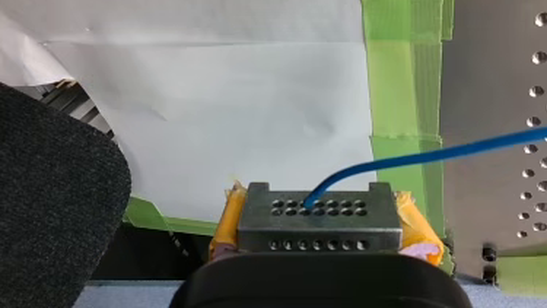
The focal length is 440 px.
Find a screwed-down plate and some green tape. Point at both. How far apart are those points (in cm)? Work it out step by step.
Screwed-down plate: at (531, 75), depth ≈ 22.0 cm
Green tape: at (403, 13), depth ≈ 21.8 cm
Difference across the image ≈ 7.1 cm
Depth difference = 22.0 - 21.8 = 0.2 cm
Total distance = sqrt(difference across the image^2 + depth difference^2) = sqrt(7.1^2 + 0.2^2) = 7.1 cm
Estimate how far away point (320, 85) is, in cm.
26.7
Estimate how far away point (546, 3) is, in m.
0.19
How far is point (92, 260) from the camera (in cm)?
35.8
